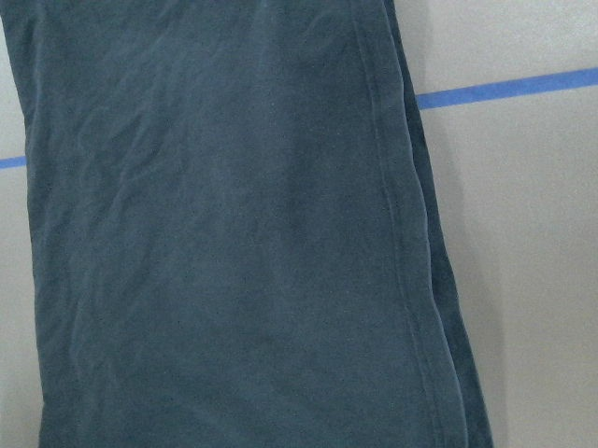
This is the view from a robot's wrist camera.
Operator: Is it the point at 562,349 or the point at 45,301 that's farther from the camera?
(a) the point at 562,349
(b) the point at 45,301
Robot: b
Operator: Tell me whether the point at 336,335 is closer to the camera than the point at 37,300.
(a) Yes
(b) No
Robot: a
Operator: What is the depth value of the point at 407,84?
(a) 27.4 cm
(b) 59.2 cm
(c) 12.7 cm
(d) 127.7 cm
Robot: a
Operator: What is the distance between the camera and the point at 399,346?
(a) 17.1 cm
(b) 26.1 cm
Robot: b
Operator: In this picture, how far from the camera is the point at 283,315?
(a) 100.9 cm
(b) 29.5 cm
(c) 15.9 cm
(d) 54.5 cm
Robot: b
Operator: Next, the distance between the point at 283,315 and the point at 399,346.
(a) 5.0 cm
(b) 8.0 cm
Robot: b
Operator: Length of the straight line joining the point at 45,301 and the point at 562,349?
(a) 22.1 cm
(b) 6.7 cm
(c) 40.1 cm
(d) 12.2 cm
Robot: c
